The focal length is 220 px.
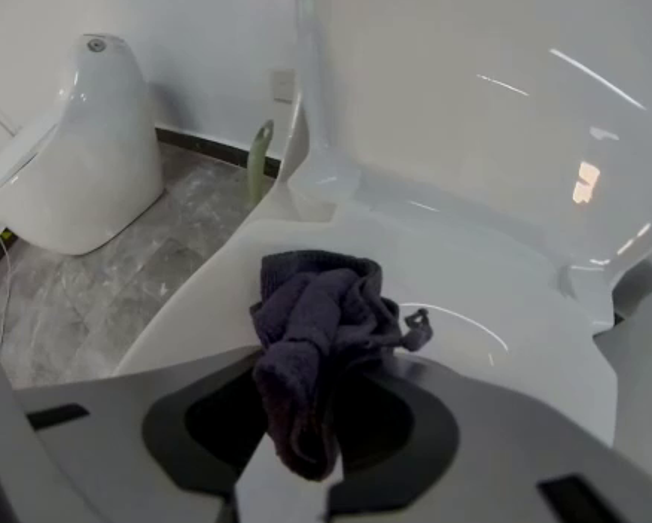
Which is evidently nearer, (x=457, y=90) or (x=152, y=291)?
(x=457, y=90)

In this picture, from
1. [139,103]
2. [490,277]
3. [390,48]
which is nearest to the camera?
[390,48]

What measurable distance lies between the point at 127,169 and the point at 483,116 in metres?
0.858

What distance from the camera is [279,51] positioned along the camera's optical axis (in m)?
0.399

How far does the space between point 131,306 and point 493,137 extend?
2.714ft

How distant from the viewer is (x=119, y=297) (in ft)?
1.738

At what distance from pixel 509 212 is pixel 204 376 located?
0.764 ft

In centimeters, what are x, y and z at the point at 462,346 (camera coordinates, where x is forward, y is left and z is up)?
(14.7, -9.7, -6.1)

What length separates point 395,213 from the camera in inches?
6.66

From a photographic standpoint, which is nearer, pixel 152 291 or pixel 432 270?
pixel 432 270

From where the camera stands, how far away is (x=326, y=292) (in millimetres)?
99

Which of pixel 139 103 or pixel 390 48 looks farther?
pixel 139 103

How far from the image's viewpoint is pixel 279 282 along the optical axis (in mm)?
103

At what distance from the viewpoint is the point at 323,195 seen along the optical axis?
0.540ft

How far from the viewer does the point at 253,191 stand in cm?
31.2

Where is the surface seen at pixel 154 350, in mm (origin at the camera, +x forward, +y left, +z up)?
(108, 100, -56)

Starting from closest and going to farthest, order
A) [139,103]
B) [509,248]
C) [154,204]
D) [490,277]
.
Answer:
[490,277] → [509,248] → [139,103] → [154,204]

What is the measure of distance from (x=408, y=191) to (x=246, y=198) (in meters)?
0.684

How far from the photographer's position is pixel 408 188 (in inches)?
7.11

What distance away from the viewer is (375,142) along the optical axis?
6.51 inches

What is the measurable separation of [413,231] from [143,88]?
85.5cm

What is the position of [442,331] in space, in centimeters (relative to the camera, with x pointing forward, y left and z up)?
(14.8, -8.1, -4.9)
